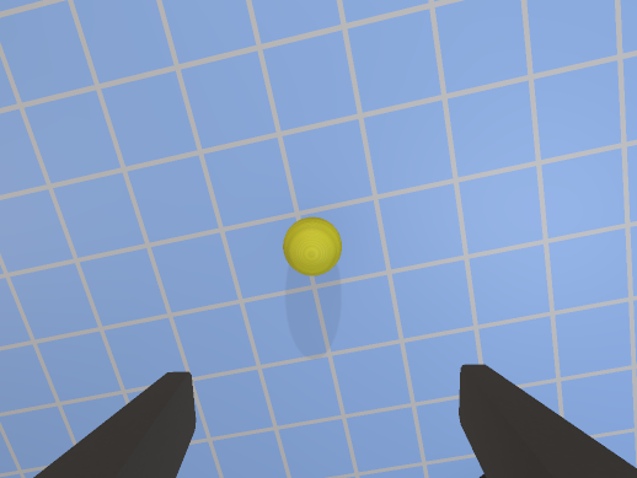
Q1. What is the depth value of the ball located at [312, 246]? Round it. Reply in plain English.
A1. Its depth is about 23 centimeters.

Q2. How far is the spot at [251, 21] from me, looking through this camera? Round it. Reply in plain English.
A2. Around 24 centimeters.

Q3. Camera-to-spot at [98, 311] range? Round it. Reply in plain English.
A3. Roughly 28 centimeters from the viewpoint.

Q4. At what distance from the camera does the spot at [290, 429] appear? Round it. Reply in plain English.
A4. Its depth is about 30 centimeters.

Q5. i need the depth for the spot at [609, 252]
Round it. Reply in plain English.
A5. It's roughly 27 centimeters from the lens.

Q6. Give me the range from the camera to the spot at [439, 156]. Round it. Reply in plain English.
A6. 25 centimeters or so.

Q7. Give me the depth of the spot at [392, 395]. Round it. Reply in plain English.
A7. Estimated at 29 centimeters.

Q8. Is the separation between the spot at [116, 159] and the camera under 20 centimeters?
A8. no

